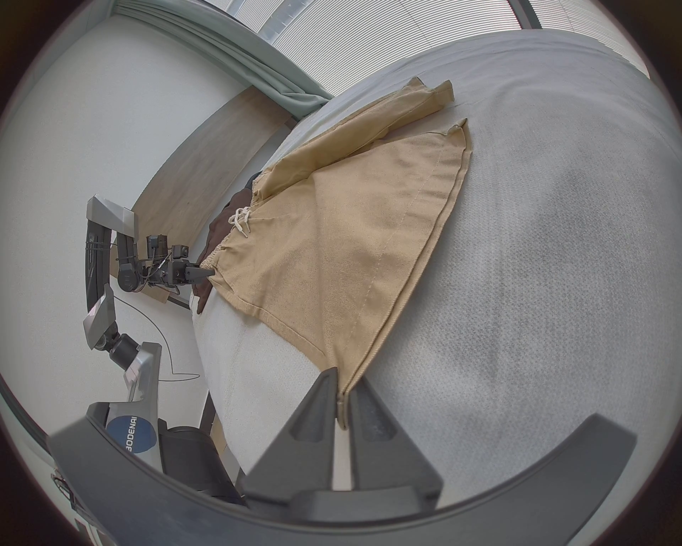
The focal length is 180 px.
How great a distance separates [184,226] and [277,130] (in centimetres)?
89.1

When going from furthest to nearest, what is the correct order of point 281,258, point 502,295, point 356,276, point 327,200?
point 281,258, point 327,200, point 356,276, point 502,295

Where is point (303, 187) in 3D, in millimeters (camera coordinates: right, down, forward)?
(-52, -123, 248)

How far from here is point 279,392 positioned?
0.442 ft

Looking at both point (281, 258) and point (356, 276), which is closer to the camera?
point (356, 276)

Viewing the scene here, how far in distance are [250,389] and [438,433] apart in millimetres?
179

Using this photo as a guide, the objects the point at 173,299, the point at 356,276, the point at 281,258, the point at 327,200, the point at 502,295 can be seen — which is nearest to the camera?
the point at 502,295

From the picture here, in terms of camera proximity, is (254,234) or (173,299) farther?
(173,299)

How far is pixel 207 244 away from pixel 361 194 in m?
0.628

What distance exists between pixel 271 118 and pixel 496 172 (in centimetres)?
149.1

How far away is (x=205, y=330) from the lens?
36.3cm

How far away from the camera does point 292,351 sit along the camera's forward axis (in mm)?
145

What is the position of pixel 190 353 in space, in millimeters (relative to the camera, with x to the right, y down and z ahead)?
(-878, 469, 854)

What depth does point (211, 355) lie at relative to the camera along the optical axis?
279 mm

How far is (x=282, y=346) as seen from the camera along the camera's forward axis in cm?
15.5

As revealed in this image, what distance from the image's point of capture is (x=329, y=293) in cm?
12.7

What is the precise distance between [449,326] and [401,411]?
1.89 inches

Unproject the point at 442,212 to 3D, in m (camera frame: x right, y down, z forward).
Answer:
(0.063, -0.038, 0.101)

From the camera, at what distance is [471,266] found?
8.4 cm

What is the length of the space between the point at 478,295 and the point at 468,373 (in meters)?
0.037

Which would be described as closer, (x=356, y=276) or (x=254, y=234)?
(x=356, y=276)

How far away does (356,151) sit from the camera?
8.02 inches

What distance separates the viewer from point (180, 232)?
754mm
